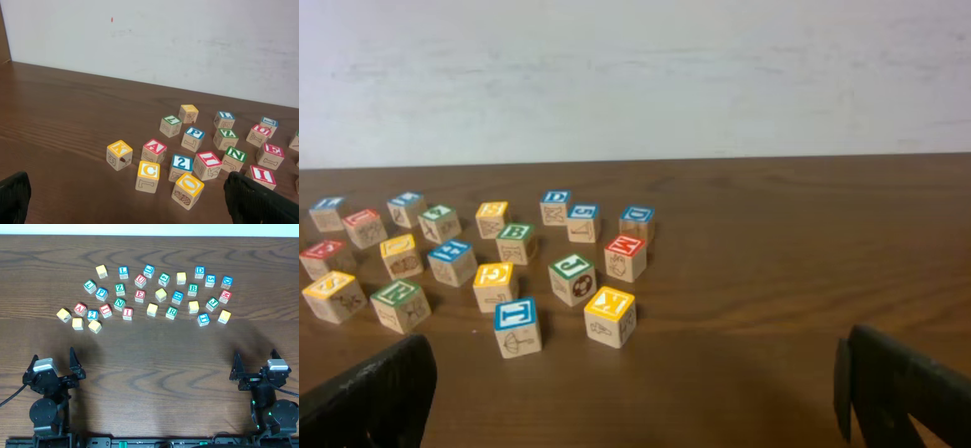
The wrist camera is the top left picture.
Prompt: How should I move, left or right, to get my gripper in line with the cube at pixel (x=155, y=149)?
Response: right

Prompt: How far is the cube at pixel (x=155, y=149) in front of your fingers, counting only the direction they point? Answer in centimetres.
Response: 19.2

